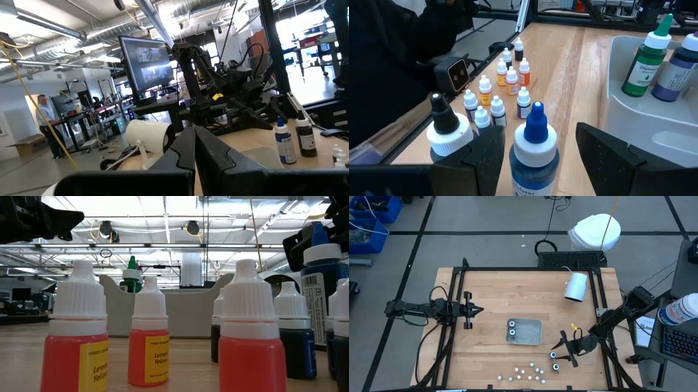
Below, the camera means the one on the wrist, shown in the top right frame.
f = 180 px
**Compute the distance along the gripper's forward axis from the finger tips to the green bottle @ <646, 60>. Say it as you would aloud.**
Fifteen centimetres

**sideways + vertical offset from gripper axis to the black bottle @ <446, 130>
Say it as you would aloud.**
Left: six centimetres, down: zero centimetres

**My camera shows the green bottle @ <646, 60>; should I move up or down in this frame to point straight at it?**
Up

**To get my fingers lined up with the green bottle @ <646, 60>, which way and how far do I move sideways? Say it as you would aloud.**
Right: sixteen centimetres

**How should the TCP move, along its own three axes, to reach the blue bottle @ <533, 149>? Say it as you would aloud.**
Left: one centimetre, down: one centimetre, back: one centimetre

